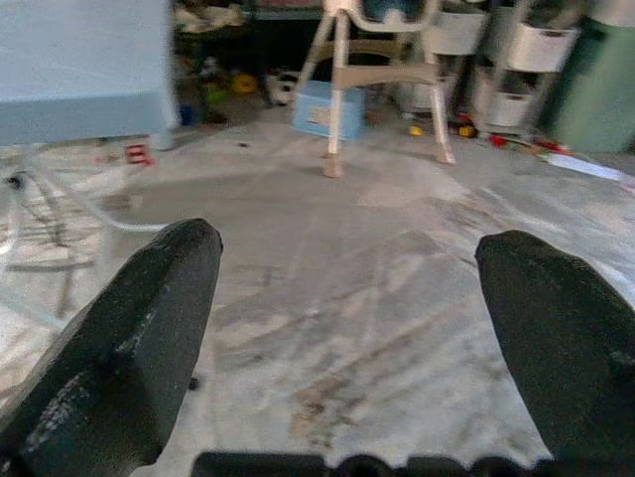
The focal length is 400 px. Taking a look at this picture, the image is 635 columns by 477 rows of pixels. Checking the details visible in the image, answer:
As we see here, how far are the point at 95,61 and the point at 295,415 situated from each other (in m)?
0.757

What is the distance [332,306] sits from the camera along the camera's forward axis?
3.621 ft

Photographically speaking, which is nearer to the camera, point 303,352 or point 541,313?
point 541,313

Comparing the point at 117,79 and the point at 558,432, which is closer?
the point at 558,432

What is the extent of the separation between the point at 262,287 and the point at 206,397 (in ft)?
1.085

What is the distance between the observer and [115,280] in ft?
0.232

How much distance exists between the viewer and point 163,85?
38.7 cm

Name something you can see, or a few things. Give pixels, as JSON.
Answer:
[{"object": "blue box", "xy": [327, 112]}]

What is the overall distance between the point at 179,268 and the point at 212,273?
2.3 centimetres

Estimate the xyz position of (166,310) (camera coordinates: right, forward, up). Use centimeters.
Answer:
(-2.5, 6.8, -1.3)

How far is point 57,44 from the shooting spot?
1.501 ft

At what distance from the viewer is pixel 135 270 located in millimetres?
72

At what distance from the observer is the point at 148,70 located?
413 mm

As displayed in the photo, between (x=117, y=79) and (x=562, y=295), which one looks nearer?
(x=562, y=295)

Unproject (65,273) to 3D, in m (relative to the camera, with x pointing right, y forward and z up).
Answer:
(-0.705, 1.139, -0.114)

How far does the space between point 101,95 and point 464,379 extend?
0.950 meters

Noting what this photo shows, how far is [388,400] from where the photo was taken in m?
0.916

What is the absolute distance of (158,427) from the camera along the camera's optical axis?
0.069 meters
